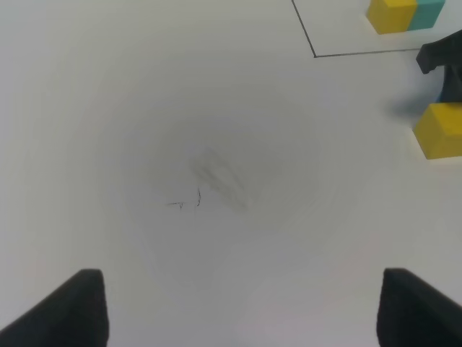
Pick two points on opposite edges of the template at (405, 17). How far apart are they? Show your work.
Actual span ≈ 8.5 cm
Edges: (367, 17), (437, 17)
Span in pixels = 437 − 367 = 70 px
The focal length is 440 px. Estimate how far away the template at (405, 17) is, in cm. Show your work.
Depth = focal length × actual span / span in pixels = 440 × 8.5 / 70 = 53.4 cm
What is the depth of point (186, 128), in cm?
44.5
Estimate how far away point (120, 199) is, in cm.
39.2
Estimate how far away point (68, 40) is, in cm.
50.9
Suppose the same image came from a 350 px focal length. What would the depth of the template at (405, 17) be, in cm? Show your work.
Depth = focal length × actual span / span in pixels = 350 × 8.5 / 70 = 42.5 cm
